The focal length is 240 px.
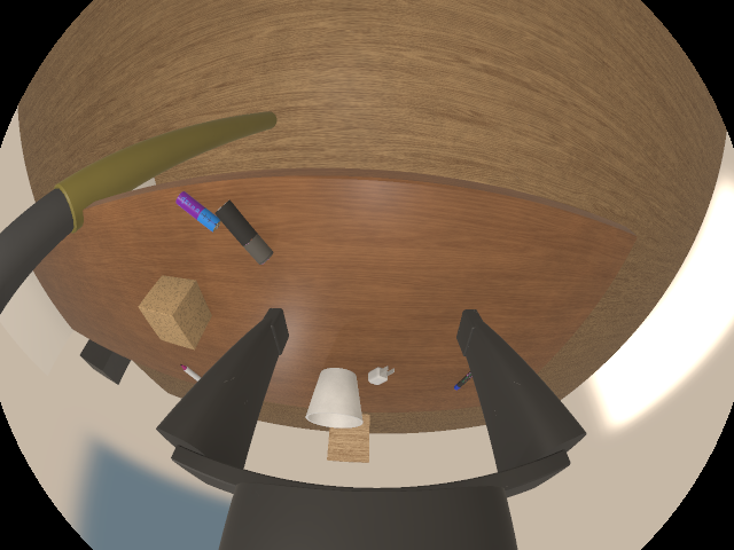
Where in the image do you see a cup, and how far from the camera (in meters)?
(336, 400), 0.306 meters

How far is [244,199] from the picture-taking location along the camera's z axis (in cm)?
18.6

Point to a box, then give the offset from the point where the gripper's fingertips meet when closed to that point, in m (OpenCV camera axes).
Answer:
(177, 311), offset (-0.214, 0.015, 0.092)

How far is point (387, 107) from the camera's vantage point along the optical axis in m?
0.86

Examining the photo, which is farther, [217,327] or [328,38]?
[328,38]

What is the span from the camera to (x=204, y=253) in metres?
0.22

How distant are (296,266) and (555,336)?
0.42 meters

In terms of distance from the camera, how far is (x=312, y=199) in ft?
0.62

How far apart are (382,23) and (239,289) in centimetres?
113.2

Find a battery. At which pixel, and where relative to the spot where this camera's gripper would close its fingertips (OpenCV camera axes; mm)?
(244,233), offset (-109, -61, 73)

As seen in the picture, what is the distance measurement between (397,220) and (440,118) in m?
0.99

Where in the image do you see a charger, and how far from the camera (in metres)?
(379, 375), 0.338 metres

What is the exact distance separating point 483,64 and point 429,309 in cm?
114.2

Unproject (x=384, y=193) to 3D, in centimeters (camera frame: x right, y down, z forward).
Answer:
(1.4, -6.5, 18.4)

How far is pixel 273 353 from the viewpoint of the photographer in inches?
4.01

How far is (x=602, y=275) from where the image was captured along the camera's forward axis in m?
0.23

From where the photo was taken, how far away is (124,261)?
230 mm

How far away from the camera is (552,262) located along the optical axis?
0.727ft

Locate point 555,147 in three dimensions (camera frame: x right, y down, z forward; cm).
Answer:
(100.2, -67.9, 87.9)

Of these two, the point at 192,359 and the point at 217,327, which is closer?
the point at 217,327

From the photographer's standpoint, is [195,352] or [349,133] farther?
[349,133]
